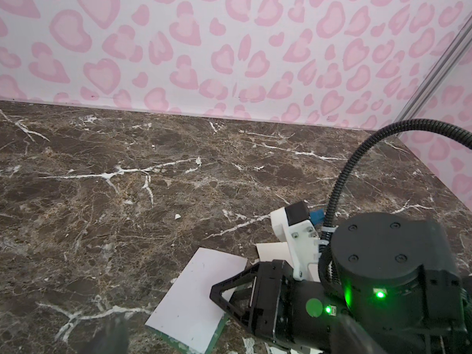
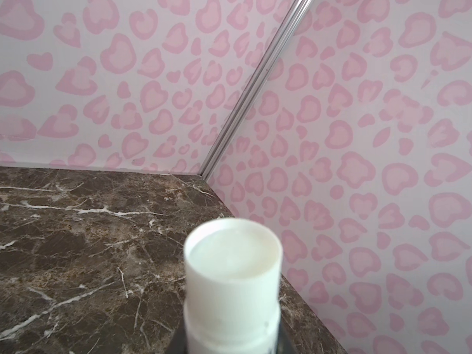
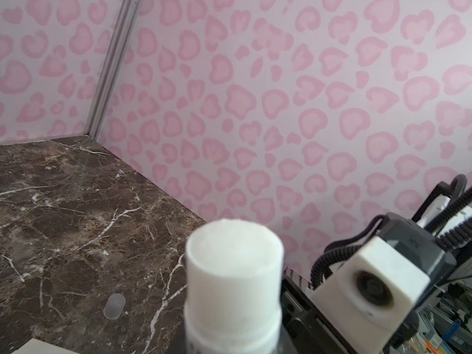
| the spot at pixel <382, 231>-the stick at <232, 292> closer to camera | The stick at <232, 292>. |
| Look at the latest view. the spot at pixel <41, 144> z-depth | 627mm. |
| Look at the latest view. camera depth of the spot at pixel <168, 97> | 759mm. |
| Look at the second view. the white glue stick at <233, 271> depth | 57mm. |
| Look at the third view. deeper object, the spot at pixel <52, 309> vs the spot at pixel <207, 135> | The spot at pixel <207, 135>. |
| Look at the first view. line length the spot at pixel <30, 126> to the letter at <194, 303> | 435mm. |
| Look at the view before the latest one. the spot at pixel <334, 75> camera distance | 706mm. |
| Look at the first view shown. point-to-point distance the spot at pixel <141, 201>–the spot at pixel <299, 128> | 482mm. |
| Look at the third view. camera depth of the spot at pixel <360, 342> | 159mm. |
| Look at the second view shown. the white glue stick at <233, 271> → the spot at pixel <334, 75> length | 751mm. |
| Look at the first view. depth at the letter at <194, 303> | 338mm. |
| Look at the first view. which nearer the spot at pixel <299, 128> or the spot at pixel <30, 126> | The spot at pixel <30, 126>. |
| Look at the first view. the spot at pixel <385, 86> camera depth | 791mm. |
